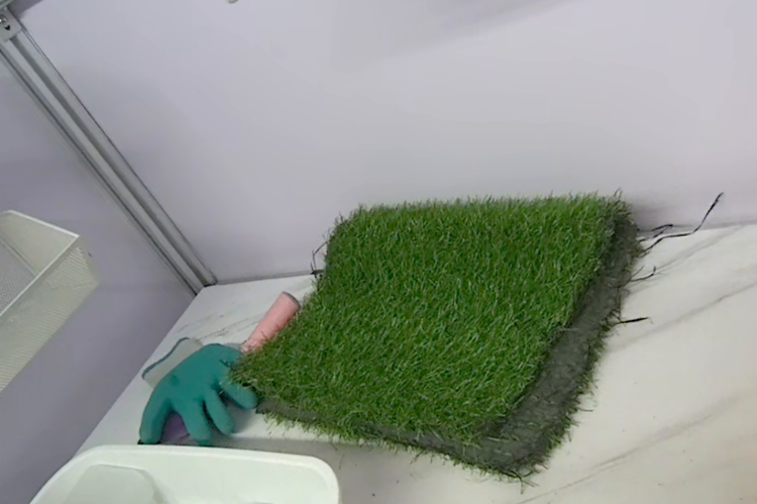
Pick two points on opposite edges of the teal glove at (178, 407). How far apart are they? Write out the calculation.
Actual span ≈ 11.0 cm
Edge pixels: (141, 425), (235, 382)
Apparent span = √((235 - 141)² + (425 - 382)²) = 103 px
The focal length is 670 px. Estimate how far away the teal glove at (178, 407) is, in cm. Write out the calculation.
Distance = focal length · actual span / apparent span = 670 · 11.0 / 103 = 71.6 cm
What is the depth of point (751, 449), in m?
0.407
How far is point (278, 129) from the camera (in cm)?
71.4
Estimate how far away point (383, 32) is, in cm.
58.2
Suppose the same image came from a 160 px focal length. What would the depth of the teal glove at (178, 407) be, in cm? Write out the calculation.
Distance = focal length · actual span / apparent span = 160 · 11.0 / 103 = 17.1 cm
